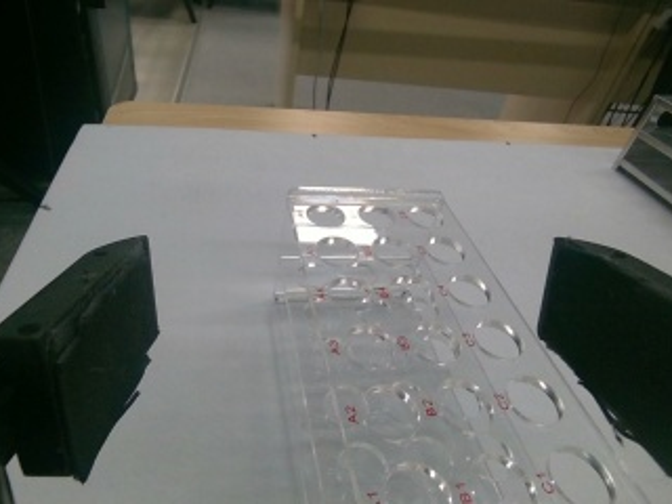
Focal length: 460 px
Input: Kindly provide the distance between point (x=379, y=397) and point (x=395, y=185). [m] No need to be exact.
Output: 0.26 metres
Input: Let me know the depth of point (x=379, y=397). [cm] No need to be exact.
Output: 14 centimetres
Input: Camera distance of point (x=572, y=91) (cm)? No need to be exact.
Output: 164 centimetres
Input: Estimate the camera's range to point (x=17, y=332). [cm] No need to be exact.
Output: 6 centimetres
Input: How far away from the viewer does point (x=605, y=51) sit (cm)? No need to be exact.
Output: 155 centimetres
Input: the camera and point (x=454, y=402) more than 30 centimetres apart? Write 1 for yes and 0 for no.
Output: 0
